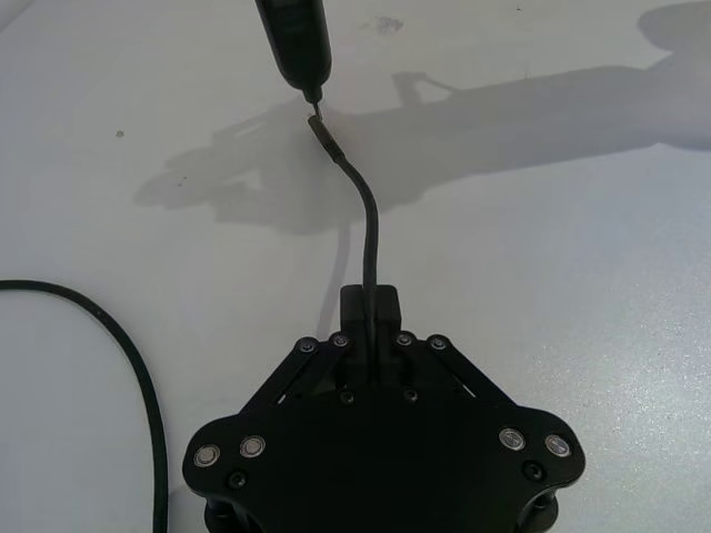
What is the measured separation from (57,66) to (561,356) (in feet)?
1.13

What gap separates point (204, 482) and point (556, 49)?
271 mm

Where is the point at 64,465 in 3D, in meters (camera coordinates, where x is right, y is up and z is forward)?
(-0.117, -0.080, 0.175)

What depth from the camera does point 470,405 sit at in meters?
0.10

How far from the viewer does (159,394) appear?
7.30 inches

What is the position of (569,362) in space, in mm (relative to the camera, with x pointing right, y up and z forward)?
(87, -38, 176)

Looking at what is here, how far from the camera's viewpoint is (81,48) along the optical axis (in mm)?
289

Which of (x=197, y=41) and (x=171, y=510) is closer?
(x=171, y=510)

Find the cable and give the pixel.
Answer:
(369, 222)

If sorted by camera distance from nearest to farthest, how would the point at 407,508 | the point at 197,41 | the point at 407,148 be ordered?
the point at 407,508
the point at 407,148
the point at 197,41

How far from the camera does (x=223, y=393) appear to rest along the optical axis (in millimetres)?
182

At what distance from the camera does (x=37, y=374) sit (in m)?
0.19

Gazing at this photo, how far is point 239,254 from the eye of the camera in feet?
0.69

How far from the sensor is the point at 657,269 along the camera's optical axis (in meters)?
0.19

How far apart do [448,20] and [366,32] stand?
5.0 cm

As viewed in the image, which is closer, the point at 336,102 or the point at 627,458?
the point at 627,458

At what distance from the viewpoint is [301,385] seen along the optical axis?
128mm

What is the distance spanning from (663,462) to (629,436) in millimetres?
13
